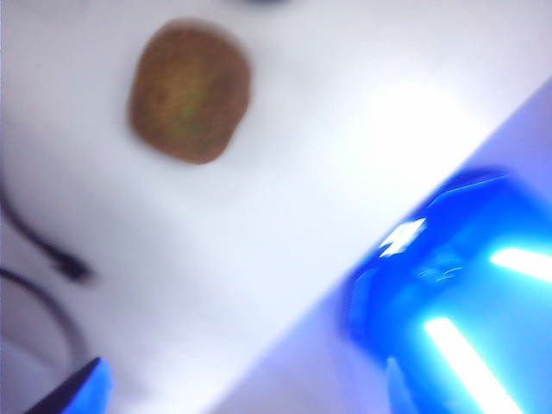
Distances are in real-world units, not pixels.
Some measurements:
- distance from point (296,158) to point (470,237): 120 millimetres.
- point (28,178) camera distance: 237 millimetres.
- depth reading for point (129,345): 250 millimetres.
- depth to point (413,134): 235 millimetres.
